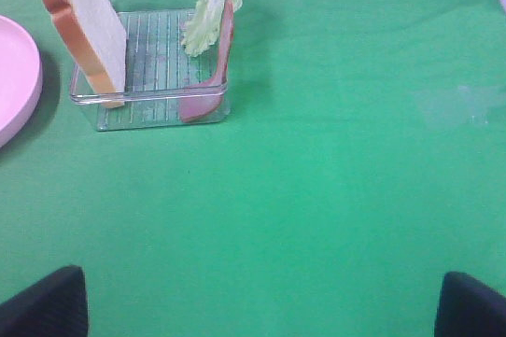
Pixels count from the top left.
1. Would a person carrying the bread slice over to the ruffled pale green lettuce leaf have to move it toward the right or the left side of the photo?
Right
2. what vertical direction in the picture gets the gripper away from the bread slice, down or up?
Down
